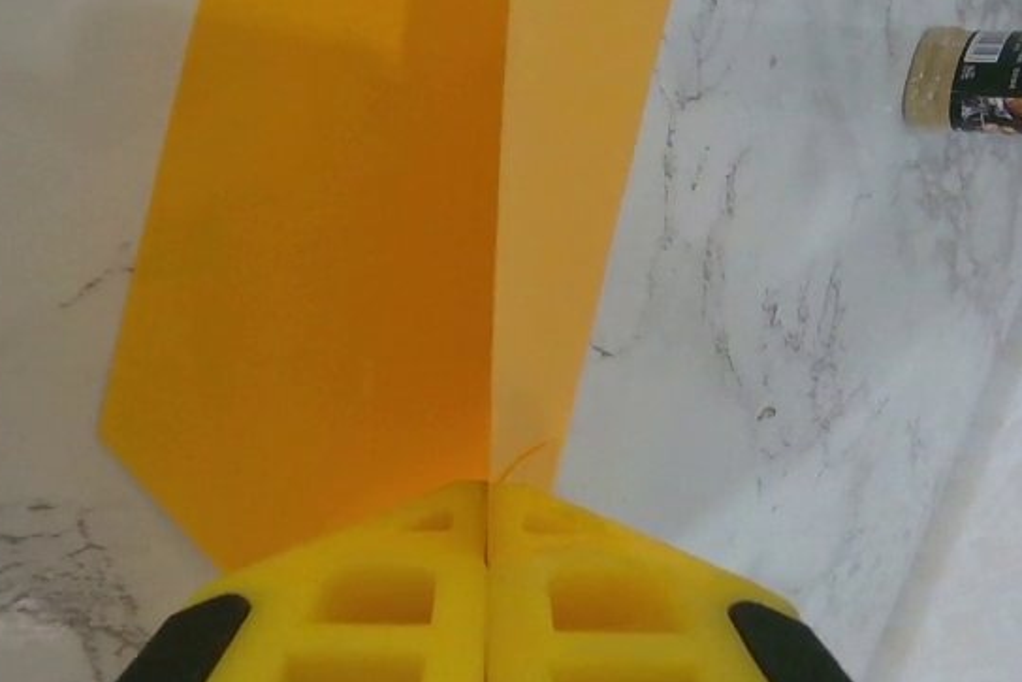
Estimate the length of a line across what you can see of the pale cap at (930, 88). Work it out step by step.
Actual size ≈ 3.6 cm
Edge pixels: (922, 126), (944, 27)
Size in the image = √((944 − 922)² + (126 − 27)²) = 101 px
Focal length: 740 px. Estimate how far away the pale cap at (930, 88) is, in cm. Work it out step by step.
Depth = focal length × actual size / size in the image = 740 × 3.6 / 101 = 26.4 cm
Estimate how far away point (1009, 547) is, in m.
0.576
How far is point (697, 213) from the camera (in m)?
0.193
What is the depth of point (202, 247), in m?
0.100
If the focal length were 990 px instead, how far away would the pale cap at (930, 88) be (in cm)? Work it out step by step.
Depth = focal length × actual size / size in the image = 990 × 3.6 / 101 = 35.3 cm
